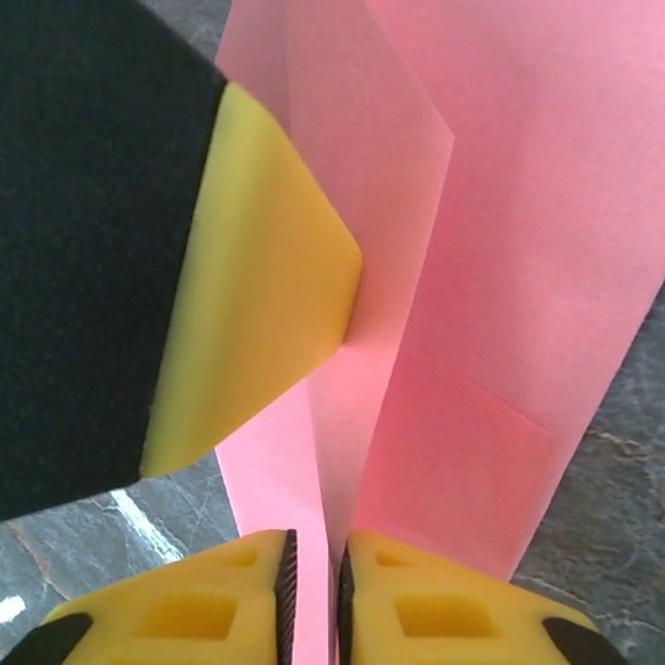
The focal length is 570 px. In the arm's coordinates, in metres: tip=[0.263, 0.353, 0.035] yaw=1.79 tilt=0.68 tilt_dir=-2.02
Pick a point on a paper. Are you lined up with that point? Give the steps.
Paper: pixel (542, 217)
Where the gripper would land if lowered straight down: (356, 529)
Error right in the picture ≈ 0.031 m
Error up in the picture ≈ 0.055 m
Picture right, in the arm's axes = (cos(yaw), sin(yaw)) = (cos(1.79), sin(1.79)) = (-0.217, 0.976)
Picture up, in the arm's axes = (-sin(yaw), cos(yaw)) = (-0.976, -0.217)
Move = error right × picture right + error up × picture up = 0.031 × (-0.217, 0.976) + 0.055 × (-0.976, -0.217) = (-0.060, 0.018) m
Goal = tip + move = (0.263, 0.353) + (-0.060, 0.018) = (0.203, 0.371) m
Distance to move = √((-0.060)² + 0.018²) = 0.063 m
Lined up (within 0.02 m)? 0.063 ≥ 0.02, so no
